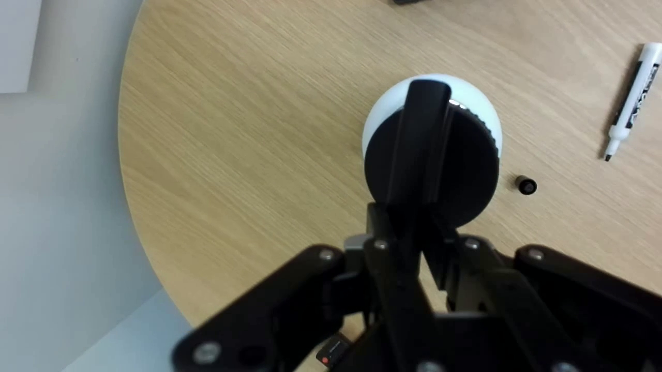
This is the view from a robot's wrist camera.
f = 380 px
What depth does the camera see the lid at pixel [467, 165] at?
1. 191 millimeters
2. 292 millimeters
1. 191 millimeters
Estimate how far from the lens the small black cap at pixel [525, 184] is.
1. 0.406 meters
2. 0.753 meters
1. 0.406 meters
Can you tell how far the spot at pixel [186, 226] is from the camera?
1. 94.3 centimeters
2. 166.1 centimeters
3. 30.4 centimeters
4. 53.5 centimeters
4. 53.5 centimeters
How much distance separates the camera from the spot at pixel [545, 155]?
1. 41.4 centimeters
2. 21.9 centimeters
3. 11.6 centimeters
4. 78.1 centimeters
1. 41.4 centimeters
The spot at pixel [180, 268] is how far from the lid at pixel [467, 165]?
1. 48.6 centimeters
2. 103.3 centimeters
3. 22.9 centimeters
1. 48.6 centimeters
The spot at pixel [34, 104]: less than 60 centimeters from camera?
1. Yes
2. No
1. Yes
